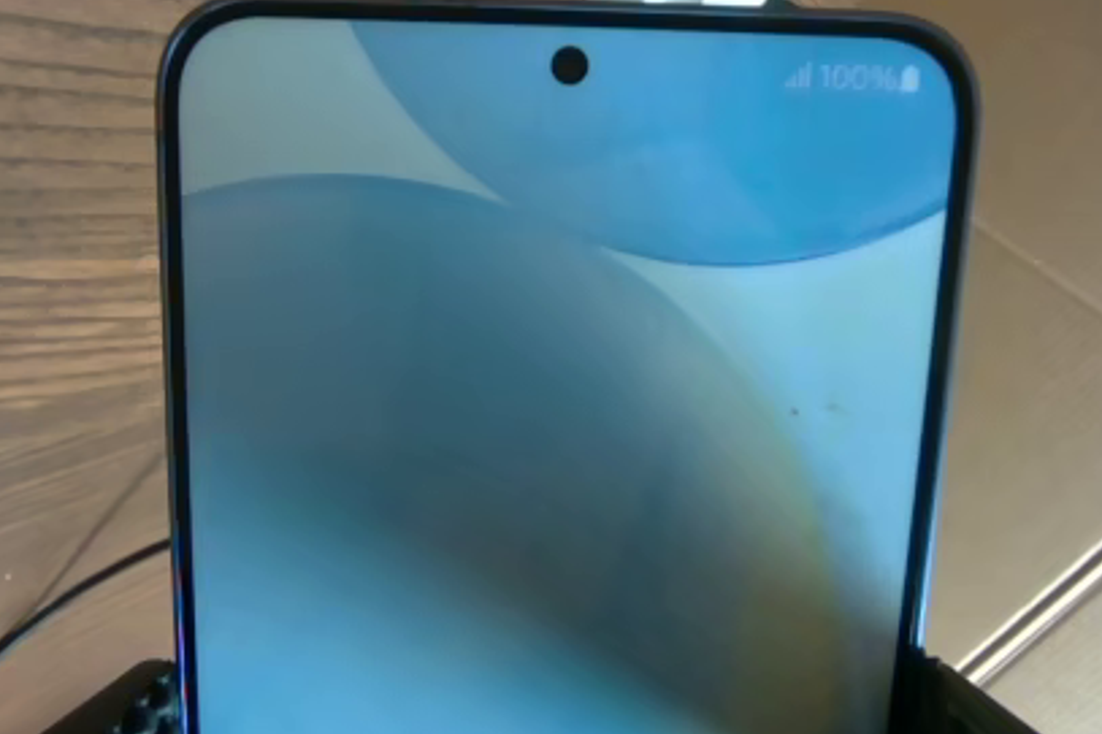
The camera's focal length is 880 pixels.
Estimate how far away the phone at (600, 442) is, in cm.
8.0
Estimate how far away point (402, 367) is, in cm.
8.0
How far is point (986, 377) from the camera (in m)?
0.73
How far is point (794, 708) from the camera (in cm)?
8.7
